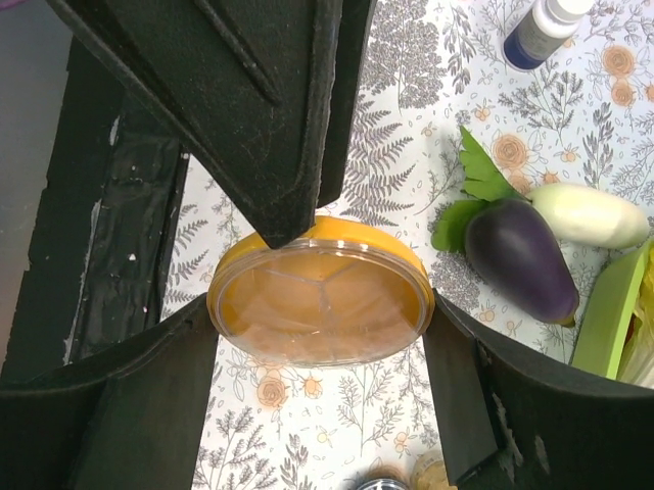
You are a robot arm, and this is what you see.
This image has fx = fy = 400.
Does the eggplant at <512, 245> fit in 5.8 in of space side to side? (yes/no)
yes

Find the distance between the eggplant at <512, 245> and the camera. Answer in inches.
roughly 13.8 in

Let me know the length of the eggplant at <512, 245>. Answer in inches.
roughly 5.1 in

